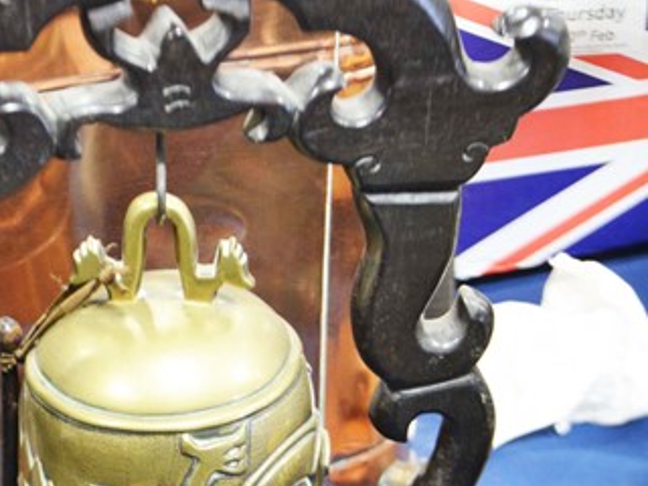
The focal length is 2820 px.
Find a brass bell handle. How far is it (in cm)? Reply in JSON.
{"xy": [183, 252], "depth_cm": 114.4}
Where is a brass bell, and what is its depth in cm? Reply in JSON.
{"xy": [171, 480], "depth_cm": 114.1}
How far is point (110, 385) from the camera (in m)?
1.14
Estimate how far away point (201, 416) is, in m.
1.13
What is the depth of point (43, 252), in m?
1.29
